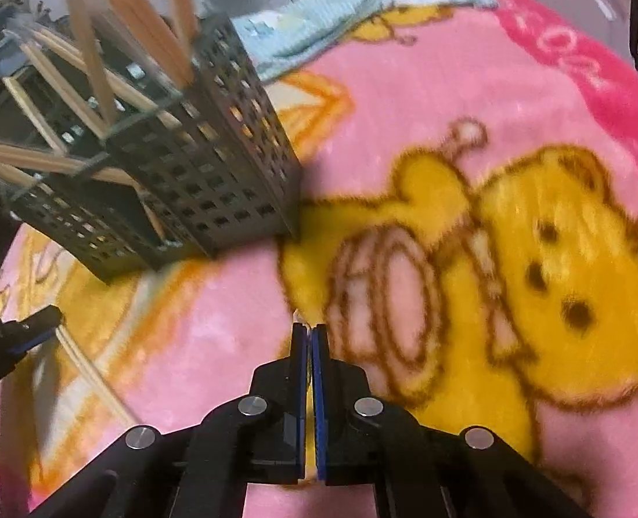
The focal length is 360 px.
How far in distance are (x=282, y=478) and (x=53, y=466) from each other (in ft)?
0.761

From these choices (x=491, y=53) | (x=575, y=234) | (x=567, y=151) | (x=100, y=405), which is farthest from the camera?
(x=491, y=53)

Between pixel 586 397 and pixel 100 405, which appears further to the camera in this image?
pixel 100 405

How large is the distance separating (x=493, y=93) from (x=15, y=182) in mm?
337

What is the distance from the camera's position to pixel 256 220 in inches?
7.74

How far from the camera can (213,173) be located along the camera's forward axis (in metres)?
0.165

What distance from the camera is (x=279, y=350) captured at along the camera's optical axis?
17.0 cm

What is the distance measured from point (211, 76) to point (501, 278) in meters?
0.156

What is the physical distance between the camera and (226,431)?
0.070m

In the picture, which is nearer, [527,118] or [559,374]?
[559,374]

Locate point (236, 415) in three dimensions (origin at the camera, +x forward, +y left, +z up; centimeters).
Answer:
(7.6, 1.9, -3.7)

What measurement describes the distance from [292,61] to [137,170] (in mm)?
244

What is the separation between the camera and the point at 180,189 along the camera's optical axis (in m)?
0.173

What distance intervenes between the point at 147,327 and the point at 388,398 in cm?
15.7

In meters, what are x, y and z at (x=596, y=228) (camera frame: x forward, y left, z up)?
(0.141, -0.142, 0.014)

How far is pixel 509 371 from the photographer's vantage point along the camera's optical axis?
0.416ft

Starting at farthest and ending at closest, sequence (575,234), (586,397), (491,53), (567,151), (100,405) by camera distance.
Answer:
(491,53), (100,405), (567,151), (575,234), (586,397)

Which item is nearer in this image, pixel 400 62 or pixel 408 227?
pixel 408 227

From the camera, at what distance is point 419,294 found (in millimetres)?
161

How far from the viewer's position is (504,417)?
0.387 feet

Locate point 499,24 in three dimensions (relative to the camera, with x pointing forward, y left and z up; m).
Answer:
(0.263, -0.182, 0.230)

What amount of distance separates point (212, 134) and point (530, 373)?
0.170 metres

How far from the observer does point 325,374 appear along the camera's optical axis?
0.096m
